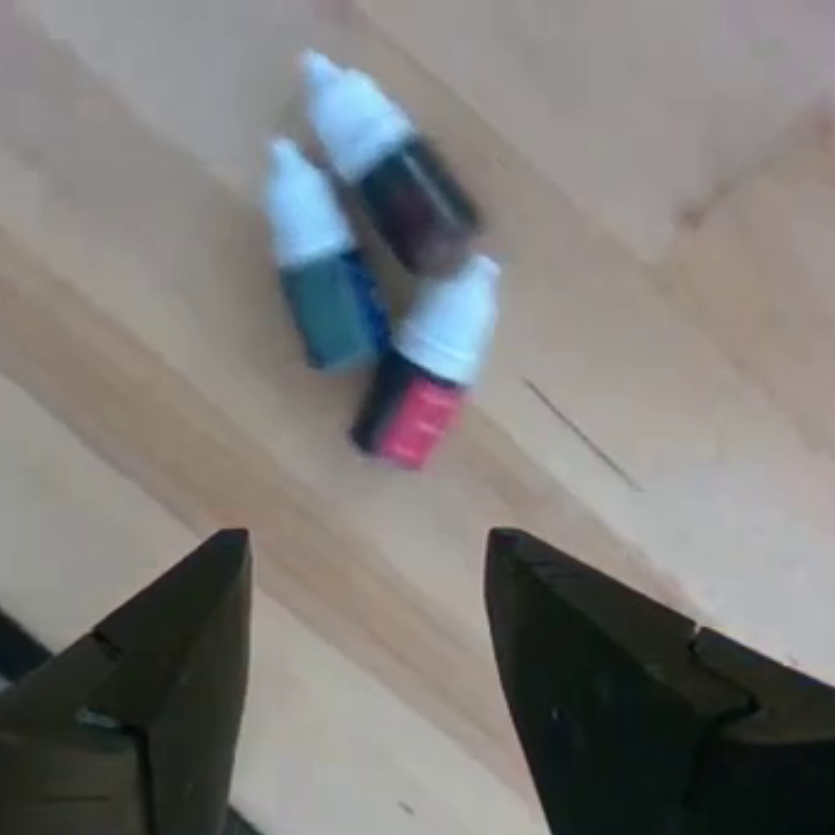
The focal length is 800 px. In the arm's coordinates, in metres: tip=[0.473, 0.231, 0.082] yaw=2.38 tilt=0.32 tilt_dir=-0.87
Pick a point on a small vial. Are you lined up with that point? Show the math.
Small vial: pixel (415, 199)
Where the gripper would land: (457, 422)
Gap right in the image ~ -0.010 m
Gap up in the image ~ 0.046 m
Image right, in the arm's axes = (cos(yaw), sin(yaw)) = (cos(2.38), sin(2.38)) = (-0.724, 0.690)
Image up, in the arm's axes = (-sin(yaw), cos(yaw)) = (-0.690, -0.724)
Move = gap right * image right + gap up * image up = -0.010 * (-0.724, 0.690) + 0.046 * (-0.690, -0.724) = (-0.024, -0.040) m
Goal = tip + move = (0.473, 0.231) + (-0.024, -0.040) = (0.449, 0.191) m
Distance to move = sqrt((-0.024)**2 + (-0.040)**2) = 0.047 m
Lined up (within 0.02 m)? 0.047 >= 0.02, so no
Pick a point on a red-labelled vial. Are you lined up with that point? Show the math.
Red-labelled vial: pixel (429, 368)
Where the gripper would land: (457, 422)
Gap right in the image ~ -0.006 m
Gap up in the image ~ 0.012 m
Image right, in the arm's axes = (cos(yaw), sin(yaw)) = (cos(2.38), sin(2.38)) = (-0.724, 0.690)
Image up, in the arm's axes = (-sin(yaw), cos(yaw)) = (-0.690, -0.724)
Move = gap right * image right + gap up * image up = -0.006 * (-0.724, 0.690) + 0.012 * (-0.690, -0.724) = (-0.004, -0.013) m
Goal = tip + move = (0.473, 0.231) + (-0.004, -0.013) = (0.469, 0.218) m
Distance to move = sqrt((-0.004)**2 + (-0.013)**2) = 0.014 m
Lined up (within 0.02 m)? 0.014 < 0.02, so yes
